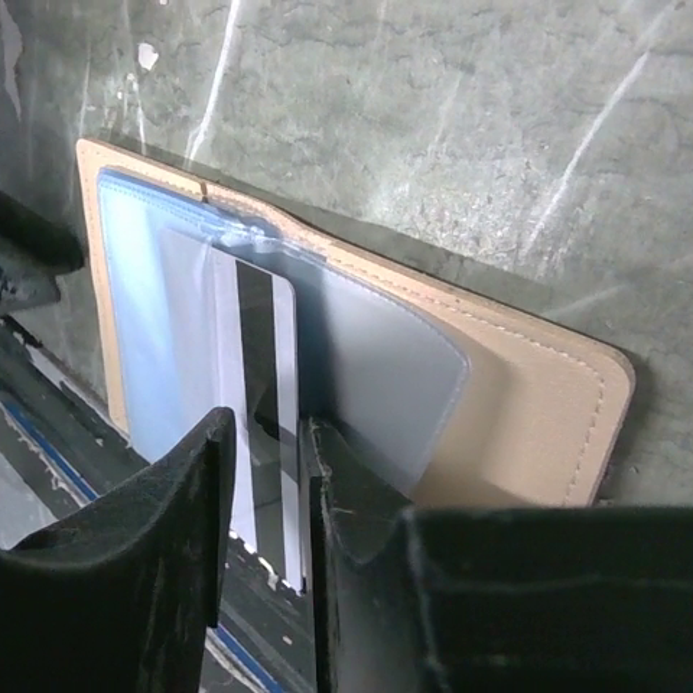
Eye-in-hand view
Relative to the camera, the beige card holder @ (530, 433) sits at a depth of 10.8 cm.
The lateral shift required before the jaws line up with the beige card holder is 4.7 cm right.
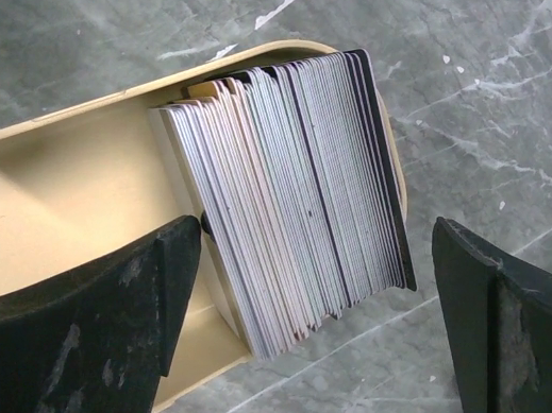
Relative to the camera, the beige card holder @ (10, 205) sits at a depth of 16.0 cm.
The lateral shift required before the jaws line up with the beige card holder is 10.7 cm left.
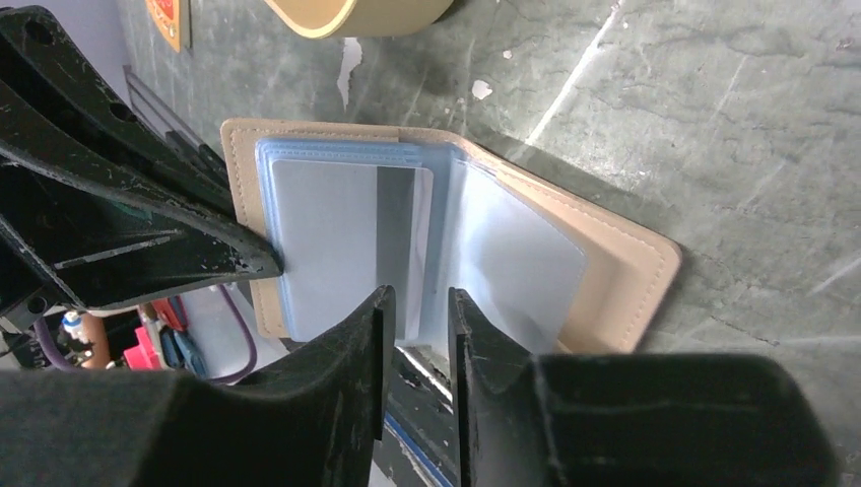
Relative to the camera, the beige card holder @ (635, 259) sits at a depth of 12.1 cm.
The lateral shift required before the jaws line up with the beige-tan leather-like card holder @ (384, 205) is 1.4 cm left.
